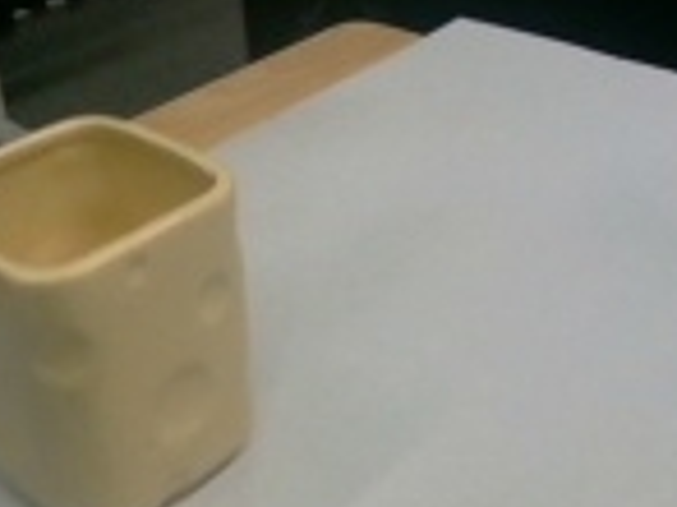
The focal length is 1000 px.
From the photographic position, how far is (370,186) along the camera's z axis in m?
0.53

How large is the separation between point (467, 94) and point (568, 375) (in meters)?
0.26

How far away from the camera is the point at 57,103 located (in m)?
2.16

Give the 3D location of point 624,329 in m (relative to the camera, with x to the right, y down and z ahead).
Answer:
(0.121, 0.033, 0.426)

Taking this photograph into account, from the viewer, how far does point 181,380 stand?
1.039 ft

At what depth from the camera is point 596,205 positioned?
50.8 cm

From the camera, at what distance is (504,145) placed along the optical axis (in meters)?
0.56

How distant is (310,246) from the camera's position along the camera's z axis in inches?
19.11

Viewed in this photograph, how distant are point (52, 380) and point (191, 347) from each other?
0.05 meters

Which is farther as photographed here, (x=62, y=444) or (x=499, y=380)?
(x=499, y=380)

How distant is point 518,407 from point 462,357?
3.6 cm

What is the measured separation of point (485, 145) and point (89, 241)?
0.883 feet

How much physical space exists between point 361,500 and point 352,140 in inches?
10.71

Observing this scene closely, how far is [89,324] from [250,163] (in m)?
0.28

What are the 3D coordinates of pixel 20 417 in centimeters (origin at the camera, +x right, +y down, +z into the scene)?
(-9.9, 5.1, 30.8)

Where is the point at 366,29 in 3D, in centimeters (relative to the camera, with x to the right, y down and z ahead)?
(2.0, -16.5, 75.6)

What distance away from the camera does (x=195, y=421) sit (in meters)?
0.33

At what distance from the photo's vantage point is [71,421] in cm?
29.6

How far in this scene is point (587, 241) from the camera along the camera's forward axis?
482mm
